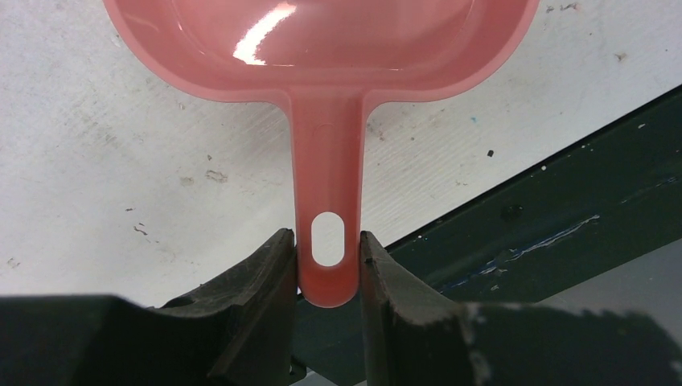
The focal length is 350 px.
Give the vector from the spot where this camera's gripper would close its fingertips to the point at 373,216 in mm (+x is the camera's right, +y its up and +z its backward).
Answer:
(27, 5, -71)

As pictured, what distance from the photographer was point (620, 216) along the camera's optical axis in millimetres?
241

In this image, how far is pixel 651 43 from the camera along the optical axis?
0.174 meters

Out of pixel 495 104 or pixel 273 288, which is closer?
pixel 273 288

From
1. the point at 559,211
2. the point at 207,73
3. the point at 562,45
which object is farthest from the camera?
the point at 559,211

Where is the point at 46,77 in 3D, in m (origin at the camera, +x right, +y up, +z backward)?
(-0.131, 0.054, -0.154)

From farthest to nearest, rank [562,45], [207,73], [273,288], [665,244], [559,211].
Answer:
1. [665,244]
2. [559,211]
3. [562,45]
4. [207,73]
5. [273,288]

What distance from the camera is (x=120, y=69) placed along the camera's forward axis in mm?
155

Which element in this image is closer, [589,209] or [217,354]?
[217,354]

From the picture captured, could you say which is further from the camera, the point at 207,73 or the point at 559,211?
the point at 559,211

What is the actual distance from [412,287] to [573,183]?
193 mm

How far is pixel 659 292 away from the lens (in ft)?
0.989

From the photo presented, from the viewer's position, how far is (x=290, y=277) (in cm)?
11.2

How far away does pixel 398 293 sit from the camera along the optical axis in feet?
0.264

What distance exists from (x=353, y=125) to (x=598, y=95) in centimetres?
15.7

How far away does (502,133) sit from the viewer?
195 millimetres

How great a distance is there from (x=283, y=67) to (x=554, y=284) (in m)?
0.271

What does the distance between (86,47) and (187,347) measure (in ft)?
0.522

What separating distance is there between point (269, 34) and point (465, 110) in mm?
109

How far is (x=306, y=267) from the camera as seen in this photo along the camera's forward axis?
0.431 ft

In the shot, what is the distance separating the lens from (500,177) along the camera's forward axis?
0.213 meters

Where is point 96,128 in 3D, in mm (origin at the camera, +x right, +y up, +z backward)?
(-120, 34, -169)

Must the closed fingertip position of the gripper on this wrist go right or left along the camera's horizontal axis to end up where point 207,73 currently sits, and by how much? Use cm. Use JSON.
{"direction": "left", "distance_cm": 4.1}

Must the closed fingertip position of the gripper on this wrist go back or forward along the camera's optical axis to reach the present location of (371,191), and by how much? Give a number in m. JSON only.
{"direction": "forward", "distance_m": 0.060}

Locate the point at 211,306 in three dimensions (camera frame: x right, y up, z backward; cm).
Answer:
(-2.5, -2.2, -6.8)

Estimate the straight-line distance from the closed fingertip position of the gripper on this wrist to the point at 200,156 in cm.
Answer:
8.6
